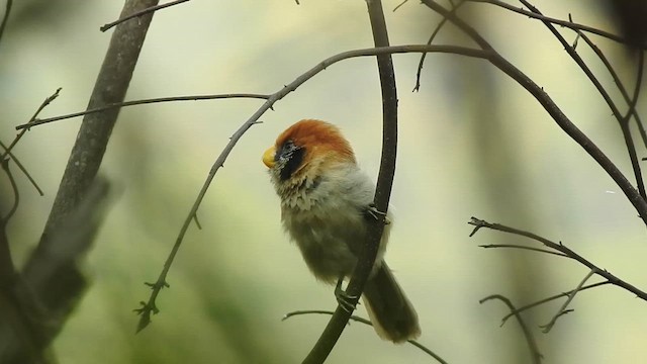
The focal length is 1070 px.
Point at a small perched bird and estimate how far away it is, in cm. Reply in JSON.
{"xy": [336, 218], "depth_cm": 81.8}
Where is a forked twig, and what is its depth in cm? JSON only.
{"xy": [567, 302], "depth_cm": 68.7}
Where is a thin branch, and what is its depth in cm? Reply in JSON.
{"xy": [253, 120], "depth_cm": 64.4}
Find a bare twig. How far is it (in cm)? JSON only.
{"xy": [142, 103], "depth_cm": 66.6}
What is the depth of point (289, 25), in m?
0.92
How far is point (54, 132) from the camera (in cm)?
83.2
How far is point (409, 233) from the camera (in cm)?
102.3
